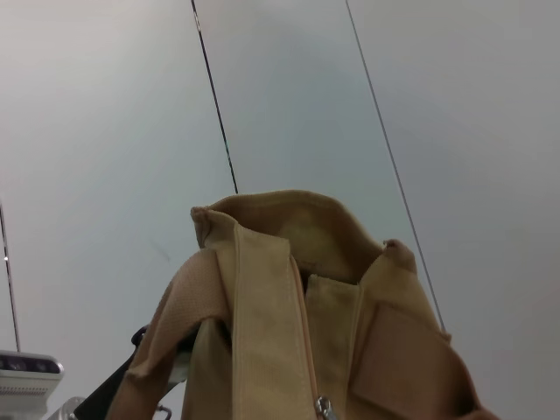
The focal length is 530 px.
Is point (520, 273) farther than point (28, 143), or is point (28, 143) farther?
point (28, 143)

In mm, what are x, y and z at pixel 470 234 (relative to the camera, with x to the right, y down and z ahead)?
(228, 29, 661)

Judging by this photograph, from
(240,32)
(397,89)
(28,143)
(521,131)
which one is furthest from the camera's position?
(240,32)

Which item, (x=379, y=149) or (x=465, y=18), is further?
(x=379, y=149)

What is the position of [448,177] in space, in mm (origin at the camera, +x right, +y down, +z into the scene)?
(207, -43, 679)

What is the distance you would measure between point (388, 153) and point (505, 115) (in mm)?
187

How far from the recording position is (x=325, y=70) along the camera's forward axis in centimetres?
86.9

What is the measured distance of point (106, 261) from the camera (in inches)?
34.56

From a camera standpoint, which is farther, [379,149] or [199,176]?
[199,176]

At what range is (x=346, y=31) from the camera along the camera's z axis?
0.821 m

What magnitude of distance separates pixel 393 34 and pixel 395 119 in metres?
0.117

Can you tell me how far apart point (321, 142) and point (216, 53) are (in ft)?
1.155

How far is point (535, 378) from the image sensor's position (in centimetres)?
61.4

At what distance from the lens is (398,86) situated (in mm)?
737

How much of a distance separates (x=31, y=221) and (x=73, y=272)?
0.334ft

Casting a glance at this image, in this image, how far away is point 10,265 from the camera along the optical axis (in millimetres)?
796

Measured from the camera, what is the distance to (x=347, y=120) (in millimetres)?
841

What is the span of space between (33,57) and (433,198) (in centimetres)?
71.0

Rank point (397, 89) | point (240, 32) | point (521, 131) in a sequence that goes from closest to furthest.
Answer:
point (521, 131), point (397, 89), point (240, 32)

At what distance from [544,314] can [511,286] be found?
0.046 metres

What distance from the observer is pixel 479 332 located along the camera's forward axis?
0.666m

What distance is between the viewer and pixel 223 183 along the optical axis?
105.5cm

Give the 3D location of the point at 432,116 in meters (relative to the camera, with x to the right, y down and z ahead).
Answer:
(0.191, -0.123, 0.695)
